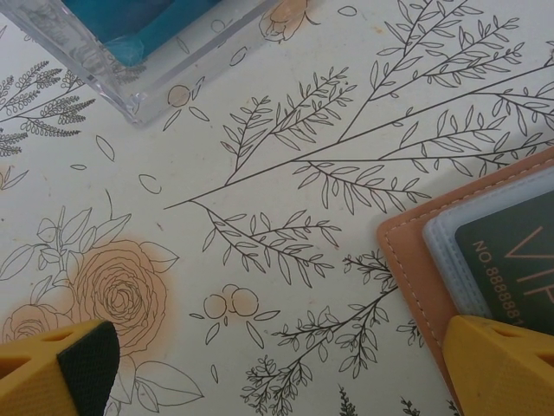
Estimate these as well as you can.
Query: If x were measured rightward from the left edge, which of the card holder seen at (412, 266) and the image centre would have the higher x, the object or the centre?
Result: the object
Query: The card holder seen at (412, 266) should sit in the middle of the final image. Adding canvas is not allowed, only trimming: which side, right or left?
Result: left
